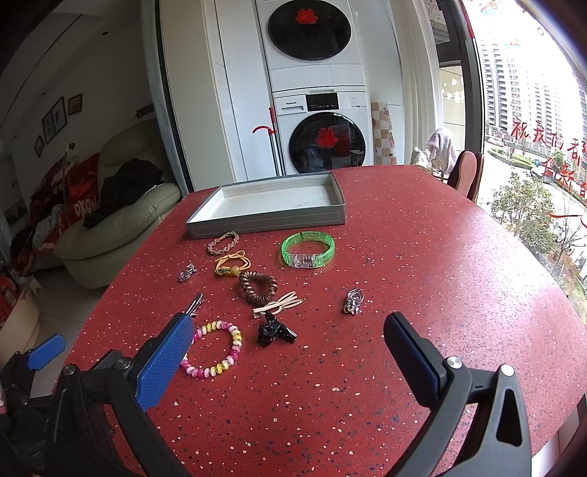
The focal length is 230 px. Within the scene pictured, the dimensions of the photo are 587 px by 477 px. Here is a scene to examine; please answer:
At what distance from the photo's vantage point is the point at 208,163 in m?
1.122

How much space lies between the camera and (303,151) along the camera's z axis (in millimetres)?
1344

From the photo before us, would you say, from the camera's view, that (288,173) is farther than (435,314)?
Yes

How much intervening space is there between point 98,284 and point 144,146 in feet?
3.330

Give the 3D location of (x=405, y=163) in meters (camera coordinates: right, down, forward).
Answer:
(0.766, -0.565, 1.241)

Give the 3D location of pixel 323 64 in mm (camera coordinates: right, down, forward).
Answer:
(219, -1114, 1000)

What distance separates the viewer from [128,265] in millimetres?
380

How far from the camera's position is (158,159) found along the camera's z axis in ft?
4.333

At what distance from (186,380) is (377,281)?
0.236 meters

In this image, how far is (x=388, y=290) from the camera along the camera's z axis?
0.239m

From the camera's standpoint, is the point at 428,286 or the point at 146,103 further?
the point at 146,103

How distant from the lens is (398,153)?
1419 millimetres

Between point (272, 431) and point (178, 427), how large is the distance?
0.280 feet

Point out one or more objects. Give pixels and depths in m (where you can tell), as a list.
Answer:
- shallow grey tray (268, 220): 0.377 m
- red speckled table (422, 257): 0.272 m
- pink-and-yellow beaded bracelet (213, 350)

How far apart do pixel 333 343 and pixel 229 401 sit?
0.361 ft

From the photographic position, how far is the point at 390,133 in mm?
1279

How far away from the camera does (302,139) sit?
130.0cm
